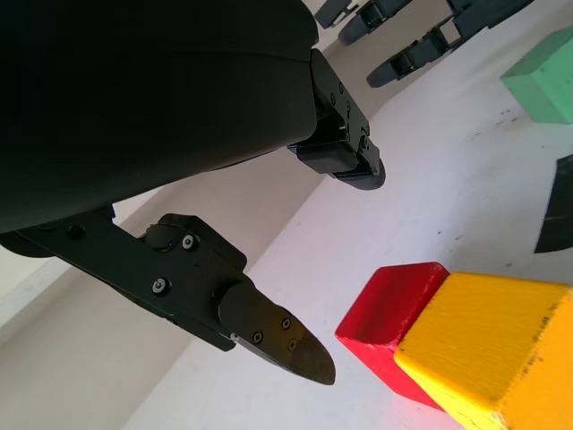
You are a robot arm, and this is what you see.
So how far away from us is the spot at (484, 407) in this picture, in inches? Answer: 3.8 inches.
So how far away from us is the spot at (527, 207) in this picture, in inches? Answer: 8.6 inches.
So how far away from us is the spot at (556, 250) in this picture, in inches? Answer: 7.1 inches.
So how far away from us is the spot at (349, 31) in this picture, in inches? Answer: 15.0 inches.
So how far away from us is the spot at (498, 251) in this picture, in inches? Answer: 8.3 inches.
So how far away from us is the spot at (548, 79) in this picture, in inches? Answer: 9.4 inches.
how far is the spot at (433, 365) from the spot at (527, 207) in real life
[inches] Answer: 6.0 inches.
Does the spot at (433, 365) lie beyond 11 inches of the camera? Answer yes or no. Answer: No.
